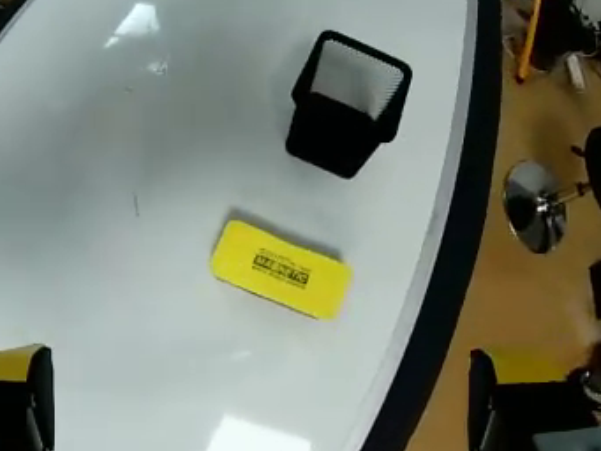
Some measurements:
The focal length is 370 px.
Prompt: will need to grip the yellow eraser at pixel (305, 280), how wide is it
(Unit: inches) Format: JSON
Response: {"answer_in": 1.8}

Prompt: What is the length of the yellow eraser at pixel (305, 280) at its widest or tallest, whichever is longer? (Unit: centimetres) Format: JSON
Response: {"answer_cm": 11.0}

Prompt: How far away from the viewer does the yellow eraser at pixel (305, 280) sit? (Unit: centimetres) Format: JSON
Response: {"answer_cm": 28.8}

